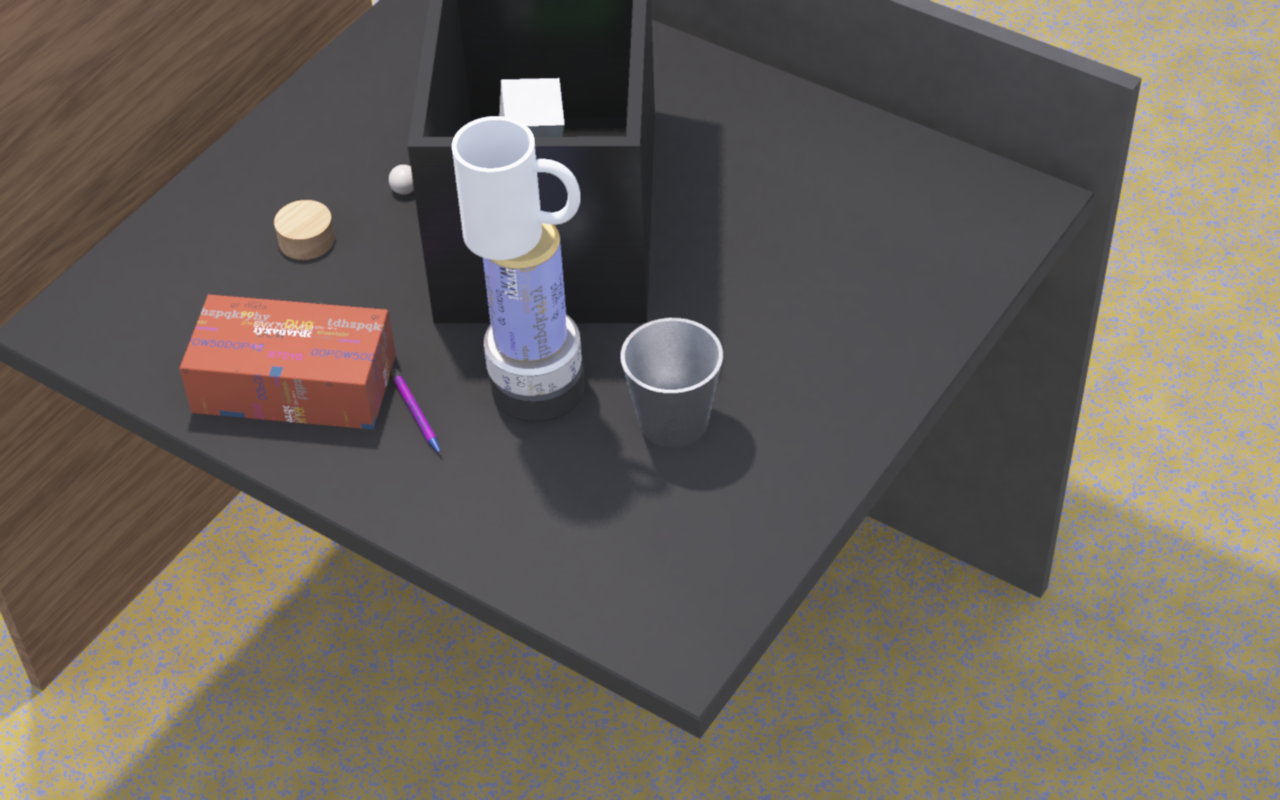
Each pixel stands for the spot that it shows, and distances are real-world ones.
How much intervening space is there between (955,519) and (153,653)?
987 mm

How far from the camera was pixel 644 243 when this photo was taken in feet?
6.40

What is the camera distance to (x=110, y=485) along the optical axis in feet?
8.32

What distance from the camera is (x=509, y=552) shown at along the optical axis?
1.84m

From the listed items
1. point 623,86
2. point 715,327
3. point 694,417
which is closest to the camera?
point 694,417

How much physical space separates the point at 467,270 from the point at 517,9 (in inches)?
11.74

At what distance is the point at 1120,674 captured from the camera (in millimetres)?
2557

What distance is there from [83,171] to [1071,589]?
4.148ft

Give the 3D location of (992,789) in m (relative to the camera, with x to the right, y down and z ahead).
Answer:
(0.401, 0.443, 2.459)

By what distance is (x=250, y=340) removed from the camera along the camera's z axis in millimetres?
1930

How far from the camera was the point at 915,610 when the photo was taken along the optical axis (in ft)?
8.62

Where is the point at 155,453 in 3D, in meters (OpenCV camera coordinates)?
(-0.580, 0.064, 2.588)

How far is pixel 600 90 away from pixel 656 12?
0.666ft

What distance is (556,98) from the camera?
79.46 inches

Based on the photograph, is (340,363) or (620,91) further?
(620,91)

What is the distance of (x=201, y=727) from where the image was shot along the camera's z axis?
254.7cm

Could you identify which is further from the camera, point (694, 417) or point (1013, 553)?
point (1013, 553)
